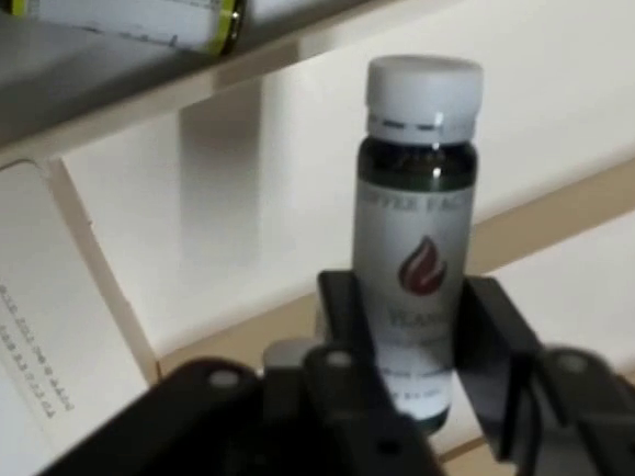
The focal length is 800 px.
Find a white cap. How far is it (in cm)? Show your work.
Location: (421, 88)
Edges: (366, 99), (480, 99)
Span in the image = 480 - 366 = 114 px
Physical span ~ 2.1 cm
Distance = focal length * physical span / span in the image = 800 * 2.1 / 114 = 14.7 cm
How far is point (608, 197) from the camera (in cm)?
26.4
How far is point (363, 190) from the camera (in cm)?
15.6
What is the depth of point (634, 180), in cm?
26.8
